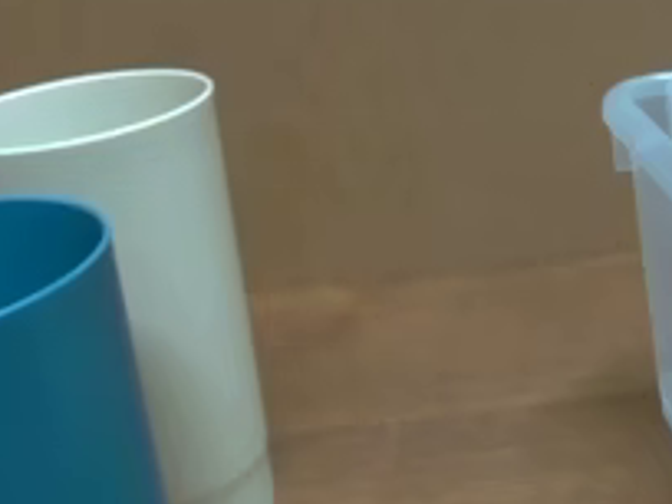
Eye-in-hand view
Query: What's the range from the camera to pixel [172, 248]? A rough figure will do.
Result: 35 cm.
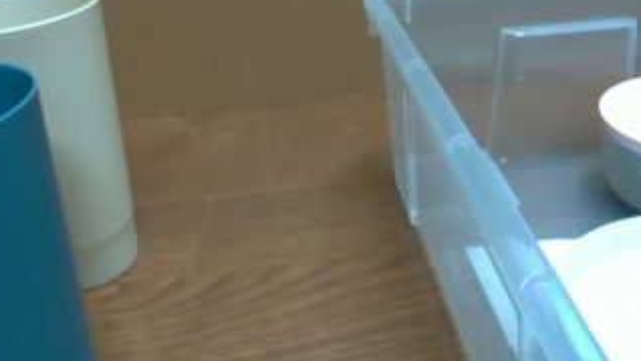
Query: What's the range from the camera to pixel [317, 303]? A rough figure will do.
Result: 37 cm.
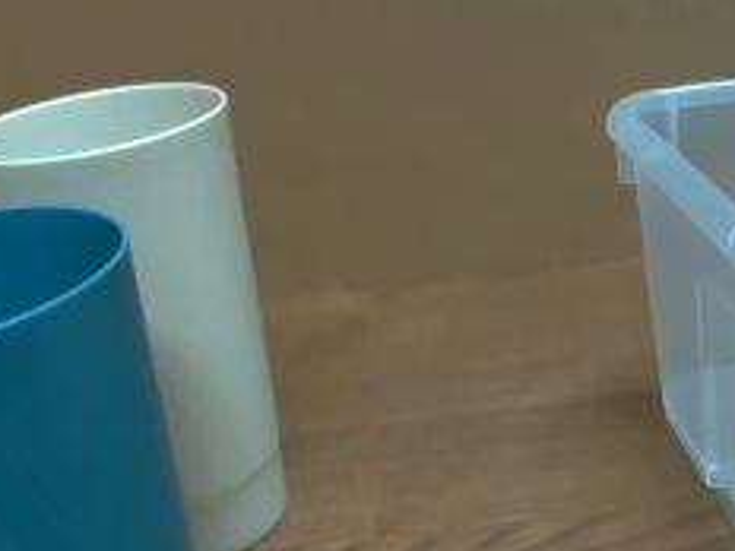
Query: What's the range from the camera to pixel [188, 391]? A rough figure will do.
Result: 37 cm.
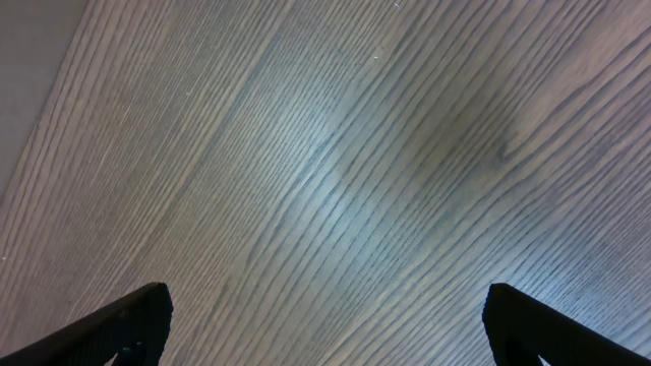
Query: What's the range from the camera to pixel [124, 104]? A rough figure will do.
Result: 31 cm.
